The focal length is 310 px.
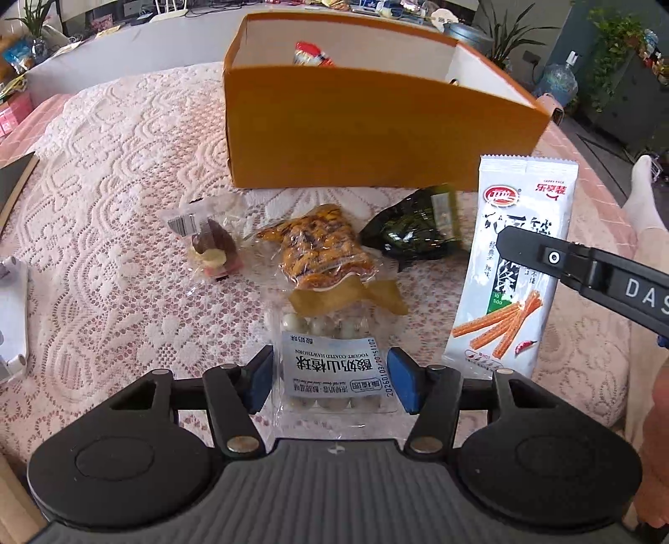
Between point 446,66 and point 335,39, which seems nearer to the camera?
point 335,39

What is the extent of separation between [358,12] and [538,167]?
1627mm

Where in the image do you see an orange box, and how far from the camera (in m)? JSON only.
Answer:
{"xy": [376, 130], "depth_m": 0.220}

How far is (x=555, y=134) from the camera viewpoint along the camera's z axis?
18.52 inches

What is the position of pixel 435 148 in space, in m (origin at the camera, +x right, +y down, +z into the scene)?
(0.085, -0.113, 0.243)

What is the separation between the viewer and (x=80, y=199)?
22.5cm

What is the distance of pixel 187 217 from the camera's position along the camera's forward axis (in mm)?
180

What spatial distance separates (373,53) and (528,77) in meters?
2.30

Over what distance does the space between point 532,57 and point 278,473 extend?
2629 mm

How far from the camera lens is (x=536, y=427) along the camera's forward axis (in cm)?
5.8

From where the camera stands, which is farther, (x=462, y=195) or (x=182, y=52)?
(x=182, y=52)

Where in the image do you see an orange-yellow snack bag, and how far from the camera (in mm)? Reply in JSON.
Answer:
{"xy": [322, 251], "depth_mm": 204}

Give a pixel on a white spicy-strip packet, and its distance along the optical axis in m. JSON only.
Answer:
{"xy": [481, 289], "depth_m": 0.162}

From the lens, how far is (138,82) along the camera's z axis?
0.35 meters

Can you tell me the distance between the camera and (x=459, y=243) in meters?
0.25

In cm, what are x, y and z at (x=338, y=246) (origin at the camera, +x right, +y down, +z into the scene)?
(0.1, -2.2, 20.7)

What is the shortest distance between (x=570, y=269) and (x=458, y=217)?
6.69 inches

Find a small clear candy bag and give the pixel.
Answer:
(209, 247)

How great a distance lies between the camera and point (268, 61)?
316mm

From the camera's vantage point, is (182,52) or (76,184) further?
(182,52)

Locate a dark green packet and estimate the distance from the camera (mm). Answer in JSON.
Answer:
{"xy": [414, 230], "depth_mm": 227}

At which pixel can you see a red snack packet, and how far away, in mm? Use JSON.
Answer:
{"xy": [312, 55], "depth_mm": 218}

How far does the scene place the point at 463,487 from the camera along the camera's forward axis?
0.05 m
